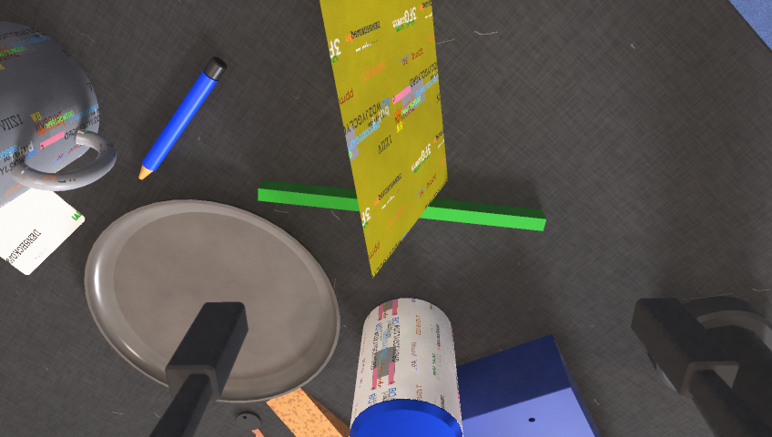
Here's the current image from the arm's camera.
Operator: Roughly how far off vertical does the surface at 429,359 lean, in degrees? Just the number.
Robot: 0
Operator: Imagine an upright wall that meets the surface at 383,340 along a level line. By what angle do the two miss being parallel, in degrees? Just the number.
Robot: 0
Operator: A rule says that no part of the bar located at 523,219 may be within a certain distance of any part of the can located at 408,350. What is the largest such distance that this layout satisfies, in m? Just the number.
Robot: 0.08
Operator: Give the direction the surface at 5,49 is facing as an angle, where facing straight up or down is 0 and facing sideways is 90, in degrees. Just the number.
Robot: 90
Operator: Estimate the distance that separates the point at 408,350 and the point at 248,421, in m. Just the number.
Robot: 0.22
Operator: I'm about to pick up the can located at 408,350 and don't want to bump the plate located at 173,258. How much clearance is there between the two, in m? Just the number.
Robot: 0.02
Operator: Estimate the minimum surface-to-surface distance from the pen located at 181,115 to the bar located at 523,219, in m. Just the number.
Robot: 0.06
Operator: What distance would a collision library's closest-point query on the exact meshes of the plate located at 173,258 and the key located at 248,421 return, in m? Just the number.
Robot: 0.03
